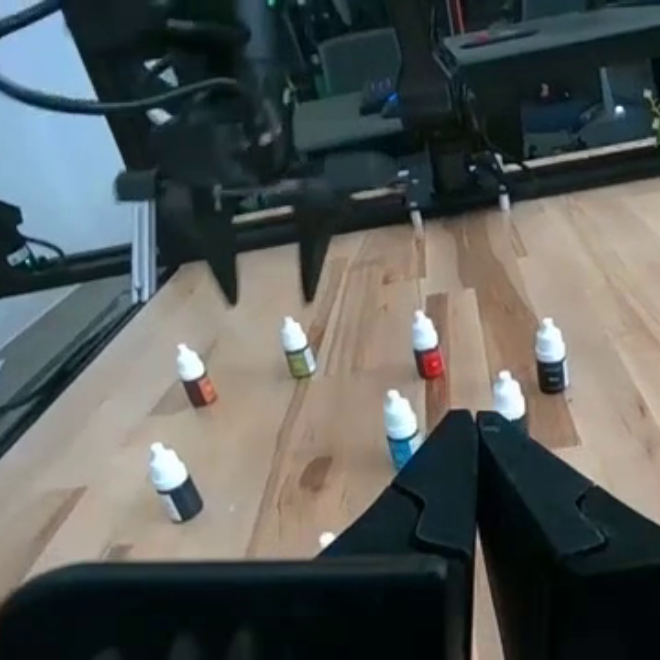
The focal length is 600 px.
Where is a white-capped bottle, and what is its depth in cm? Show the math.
Position in the image: (169, 477)
Opposite edges: (152, 444), (190, 517)
Size in pixels = √((190 - 152)² + (517 - 444)²) = 82 px
True size ≈ 4.8 cm
Depth = focal length · true size / size in pixels = 600 · 4.8 / 82 = 35.1 cm
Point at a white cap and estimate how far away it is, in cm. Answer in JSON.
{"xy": [508, 391], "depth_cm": 32.3}
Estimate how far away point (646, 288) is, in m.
0.475
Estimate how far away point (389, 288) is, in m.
0.575
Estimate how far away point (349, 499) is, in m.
0.330
